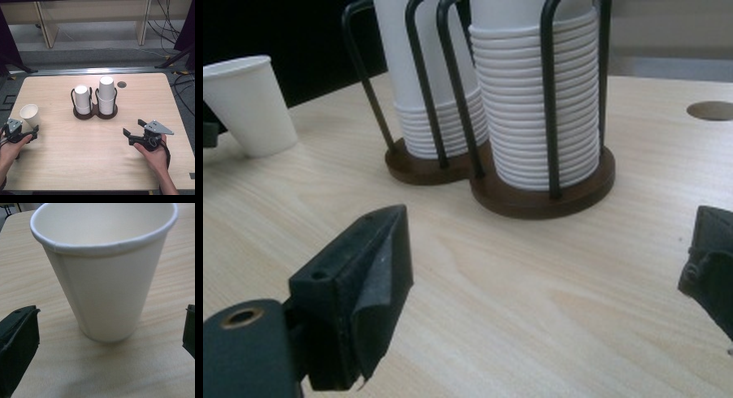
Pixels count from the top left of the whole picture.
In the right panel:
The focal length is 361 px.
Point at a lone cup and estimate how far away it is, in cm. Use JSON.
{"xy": [243, 103], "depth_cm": 35.0}
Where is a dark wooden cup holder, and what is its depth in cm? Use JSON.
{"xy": [541, 195], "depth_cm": 23.5}
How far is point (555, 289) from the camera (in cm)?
18.5
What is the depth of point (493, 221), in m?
0.24
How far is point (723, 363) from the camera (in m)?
0.14
